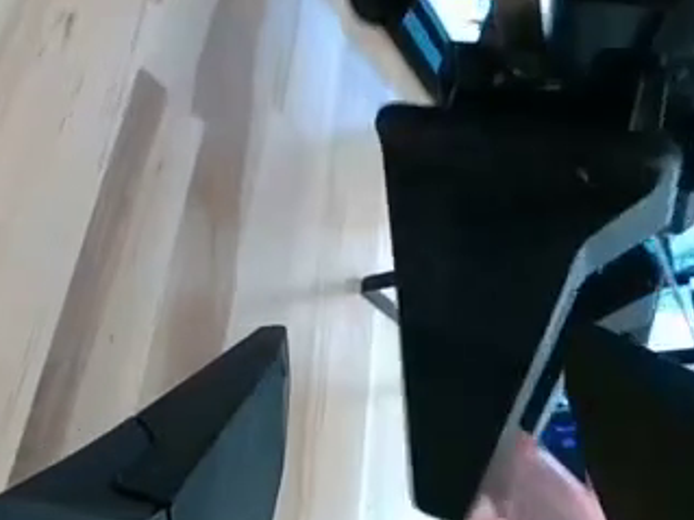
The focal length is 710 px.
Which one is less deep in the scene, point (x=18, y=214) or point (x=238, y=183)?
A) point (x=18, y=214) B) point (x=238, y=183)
A) point (x=18, y=214)
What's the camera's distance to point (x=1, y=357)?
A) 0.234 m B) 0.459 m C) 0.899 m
A) 0.234 m
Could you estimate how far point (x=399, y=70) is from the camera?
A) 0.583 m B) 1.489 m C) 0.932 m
A) 0.583 m
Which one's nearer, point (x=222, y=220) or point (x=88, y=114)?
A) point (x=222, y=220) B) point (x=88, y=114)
B) point (x=88, y=114)
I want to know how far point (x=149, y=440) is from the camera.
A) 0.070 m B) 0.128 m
A) 0.070 m
